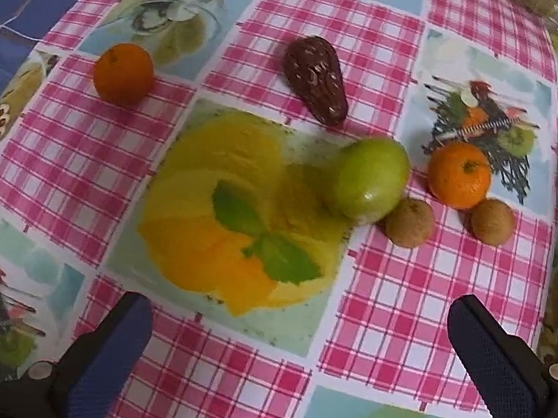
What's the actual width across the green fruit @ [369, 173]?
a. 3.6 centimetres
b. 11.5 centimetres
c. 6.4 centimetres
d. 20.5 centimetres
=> a
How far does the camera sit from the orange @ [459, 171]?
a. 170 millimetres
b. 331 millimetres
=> a
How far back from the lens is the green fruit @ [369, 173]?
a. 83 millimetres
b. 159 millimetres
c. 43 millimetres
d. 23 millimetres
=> b
